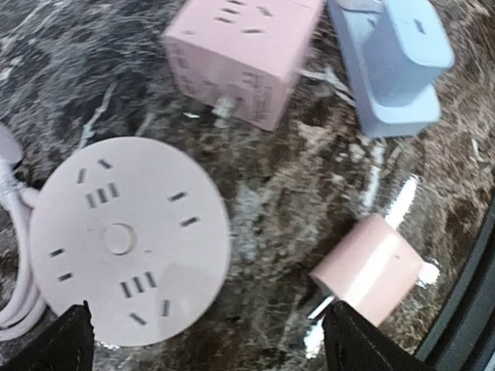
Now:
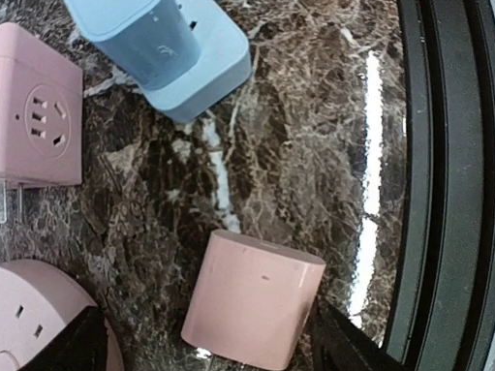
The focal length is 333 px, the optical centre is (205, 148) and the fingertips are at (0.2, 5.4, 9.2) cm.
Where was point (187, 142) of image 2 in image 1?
[361, 150]
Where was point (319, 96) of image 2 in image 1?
[446, 171]
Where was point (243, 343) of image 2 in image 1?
[361, 299]
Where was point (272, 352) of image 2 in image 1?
[376, 313]
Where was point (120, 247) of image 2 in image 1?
[276, 194]
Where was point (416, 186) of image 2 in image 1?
[473, 257]
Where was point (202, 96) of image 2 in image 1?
[400, 127]
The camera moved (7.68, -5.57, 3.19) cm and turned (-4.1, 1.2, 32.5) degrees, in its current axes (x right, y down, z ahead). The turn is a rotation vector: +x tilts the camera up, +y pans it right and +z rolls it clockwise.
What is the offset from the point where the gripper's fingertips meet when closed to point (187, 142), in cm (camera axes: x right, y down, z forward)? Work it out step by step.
Same point in image 1: (361, 150)
Lens distortion: too large to triangulate
Estimated depth ~ 14.4 cm
Right of the camera = (x - centre x) * depth / focal length = (187 - 205) * 14.4 / 333 = -0.8 cm
Down from the camera = (y - centre y) * depth / focal length = (142 - 148) * 14.4 / 333 = -0.3 cm
Offset = (right, down, depth) - fingertips = (-0.8, -0.3, 14.4) - (0.2, 5.4, 9.2) = (-1.0, -5.7, 5.2) cm
Between the fingers? no
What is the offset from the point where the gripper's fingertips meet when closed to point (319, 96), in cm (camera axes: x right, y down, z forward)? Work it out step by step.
Same point in image 1: (446, 171)
Lens distortion: too large to triangulate
Estimated depth ~ 13.4 cm
Right of the camera ~ 4.8 cm
Down from the camera ~ -2.2 cm
Offset = (right, down, depth) - fingertips = (4.8, -2.2, 13.4) - (0.2, 5.4, 9.2) = (4.6, -7.6, 4.2) cm
Between the fingers? no
